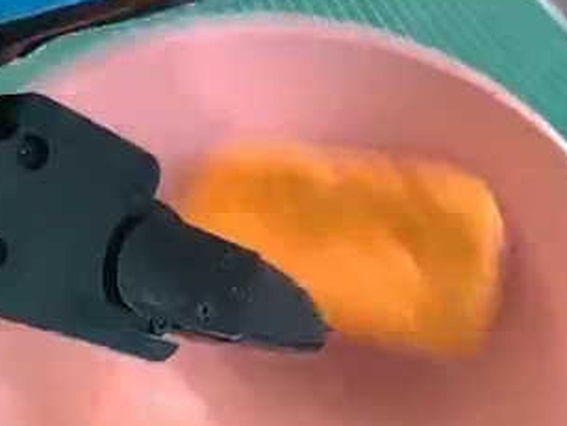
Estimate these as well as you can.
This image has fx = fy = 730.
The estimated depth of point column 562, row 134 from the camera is 15.2 in.
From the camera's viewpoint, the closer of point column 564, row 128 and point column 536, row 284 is point column 536, row 284.
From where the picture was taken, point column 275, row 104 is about 10.2 in away.
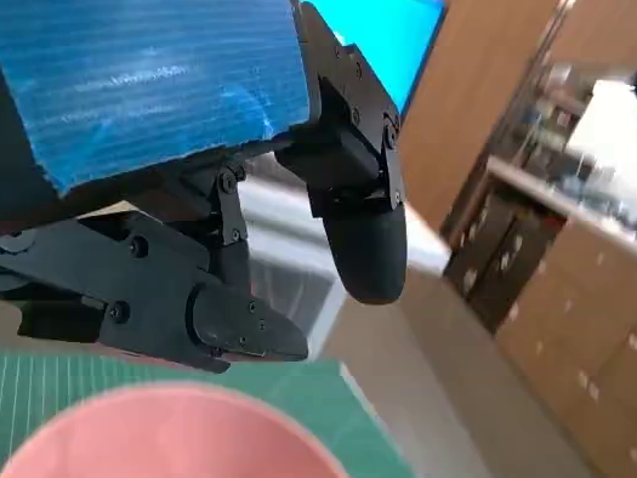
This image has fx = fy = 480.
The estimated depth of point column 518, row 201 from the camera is 113.1 in.
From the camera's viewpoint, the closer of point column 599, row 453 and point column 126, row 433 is point column 126, row 433.
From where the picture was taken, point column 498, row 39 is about 117.9 in away.
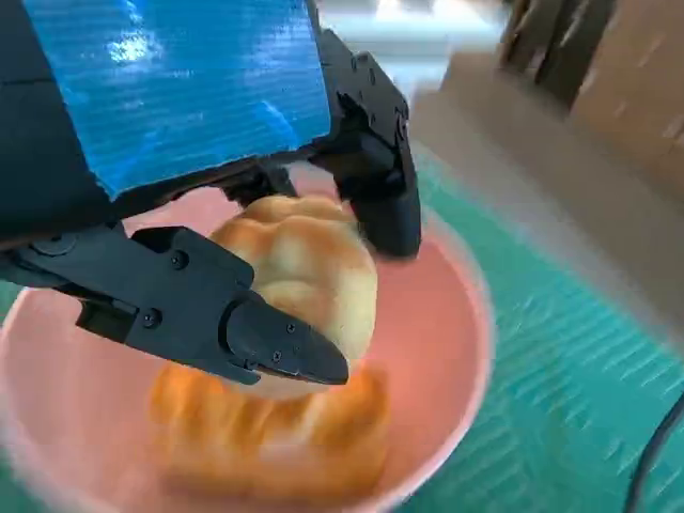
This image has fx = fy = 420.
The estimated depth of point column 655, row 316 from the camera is 51.4 in.
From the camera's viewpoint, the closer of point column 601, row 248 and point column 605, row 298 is point column 605, row 298.
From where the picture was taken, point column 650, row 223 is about 66.4 in away.
